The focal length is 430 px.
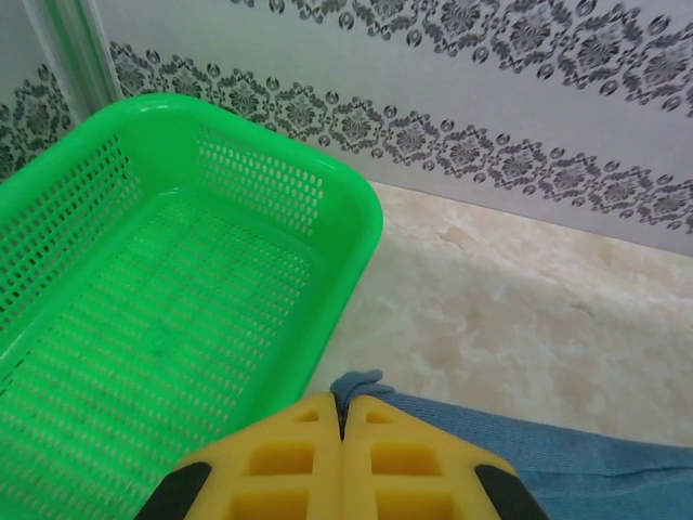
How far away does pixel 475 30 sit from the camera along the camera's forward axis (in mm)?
350

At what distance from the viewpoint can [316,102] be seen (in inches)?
16.96

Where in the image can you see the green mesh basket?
(162, 326)

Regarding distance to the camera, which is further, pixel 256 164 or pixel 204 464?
pixel 256 164

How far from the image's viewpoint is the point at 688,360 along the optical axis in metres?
0.45

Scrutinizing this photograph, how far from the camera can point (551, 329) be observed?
1.434 ft

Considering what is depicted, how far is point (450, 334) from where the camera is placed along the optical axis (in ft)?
1.36

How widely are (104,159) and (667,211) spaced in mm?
588

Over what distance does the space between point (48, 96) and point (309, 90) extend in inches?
9.70

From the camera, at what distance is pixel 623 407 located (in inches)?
15.89

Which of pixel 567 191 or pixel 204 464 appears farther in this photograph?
pixel 567 191

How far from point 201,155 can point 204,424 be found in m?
0.25

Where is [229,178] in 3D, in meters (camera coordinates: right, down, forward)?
(-0.109, -0.085, 0.422)

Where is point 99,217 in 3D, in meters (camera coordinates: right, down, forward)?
(-0.221, -0.043, 0.389)

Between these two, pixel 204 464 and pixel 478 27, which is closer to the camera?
pixel 204 464

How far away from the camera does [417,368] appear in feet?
1.29

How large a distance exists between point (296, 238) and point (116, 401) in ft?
0.70

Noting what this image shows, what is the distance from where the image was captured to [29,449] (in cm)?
30.7
